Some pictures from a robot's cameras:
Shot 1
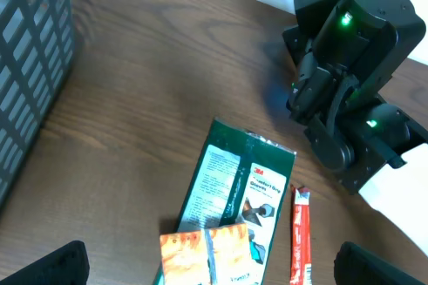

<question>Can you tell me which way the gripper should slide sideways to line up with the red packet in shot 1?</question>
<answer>right</answer>
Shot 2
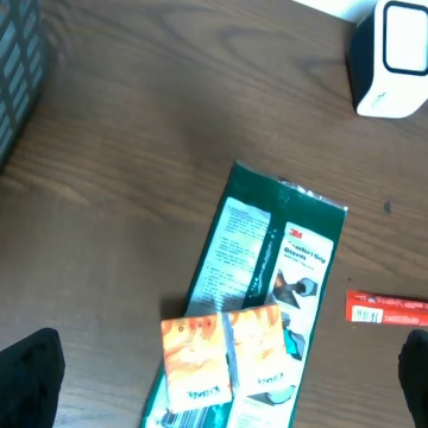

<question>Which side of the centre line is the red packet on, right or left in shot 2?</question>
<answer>right</answer>
